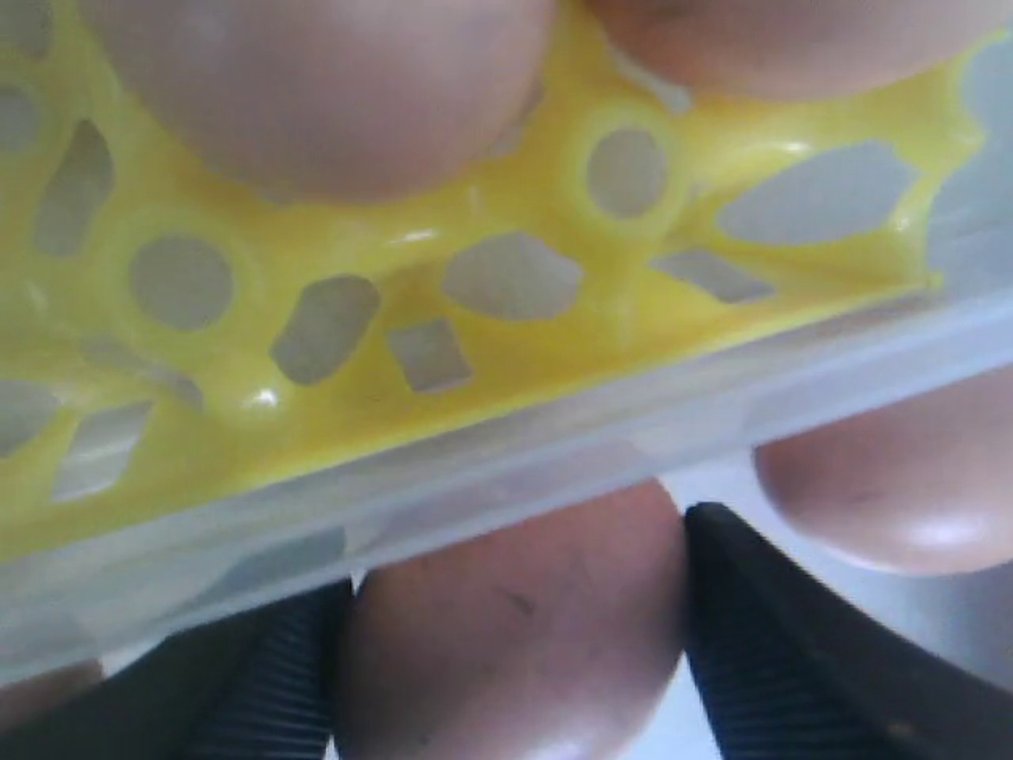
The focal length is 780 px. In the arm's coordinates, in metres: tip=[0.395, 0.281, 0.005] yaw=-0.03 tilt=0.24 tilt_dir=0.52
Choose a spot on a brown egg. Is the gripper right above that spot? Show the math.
Brown egg: at (523, 642)
Where the gripper would land: (513, 568)
Error right in the picture ≈ -0.005 m
Error up in the picture ≈ 0.006 m (measured in the arm's xy plane; from this camera angle, the point appears below the landing spot)
Picture right, in the arm's axes = (cos(yaw), sin(yaw)) = (cos(-0.03), sin(-0.03)) = (1.000, -0.030)
Picture up, in the arm's axes = (-sin(yaw), cos(yaw)) = (0.030, 1.000)
Move = error right × picture right + error up × picture up = -0.005 × (1.000, -0.030) + 0.006 × (0.030, 1.000) = (-0.005, 0.006) m
Target = tip + move = (0.395, 0.281) + (-0.005, 0.006) = (0.390, 0.287) m
Distance to move = √((-0.005)² + 0.006²) = 0.008 m
Lined up (within 0.02 m)? 0.008 < 0.02, so yes
